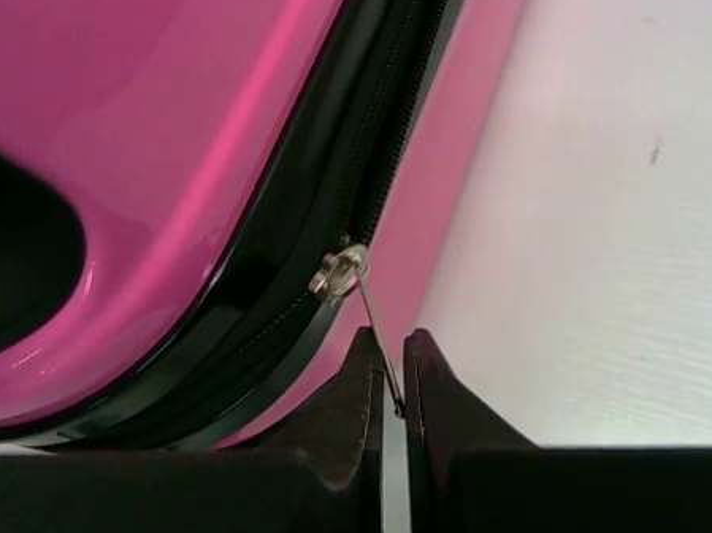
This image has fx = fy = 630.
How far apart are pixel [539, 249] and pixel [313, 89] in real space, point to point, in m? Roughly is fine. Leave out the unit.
0.14

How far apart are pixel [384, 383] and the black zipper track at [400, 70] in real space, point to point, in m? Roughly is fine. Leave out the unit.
0.08

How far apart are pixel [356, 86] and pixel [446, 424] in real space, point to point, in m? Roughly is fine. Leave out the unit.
0.08

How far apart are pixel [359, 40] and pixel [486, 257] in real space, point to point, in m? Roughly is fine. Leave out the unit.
0.14

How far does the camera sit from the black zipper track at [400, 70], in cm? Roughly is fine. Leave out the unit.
15

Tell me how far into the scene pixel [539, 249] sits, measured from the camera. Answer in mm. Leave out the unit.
248

